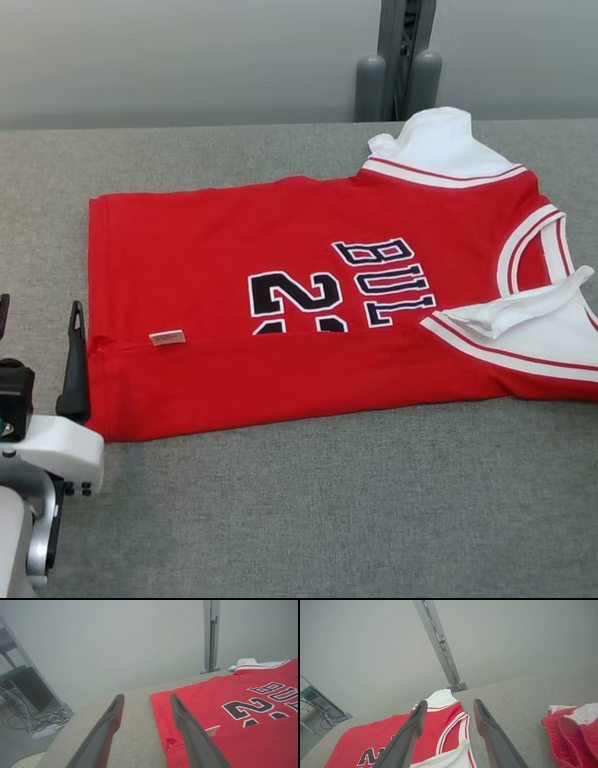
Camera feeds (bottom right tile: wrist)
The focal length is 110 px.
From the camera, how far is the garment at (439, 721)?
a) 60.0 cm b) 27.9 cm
b) 27.9 cm
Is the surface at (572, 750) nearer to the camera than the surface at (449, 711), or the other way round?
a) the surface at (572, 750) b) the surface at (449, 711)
a) the surface at (572, 750)
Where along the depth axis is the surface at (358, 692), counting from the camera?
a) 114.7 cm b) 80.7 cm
b) 80.7 cm
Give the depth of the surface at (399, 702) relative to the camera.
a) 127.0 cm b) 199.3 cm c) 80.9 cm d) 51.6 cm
c) 80.9 cm
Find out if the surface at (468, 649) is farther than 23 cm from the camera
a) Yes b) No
a) Yes
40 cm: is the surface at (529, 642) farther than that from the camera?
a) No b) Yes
b) Yes
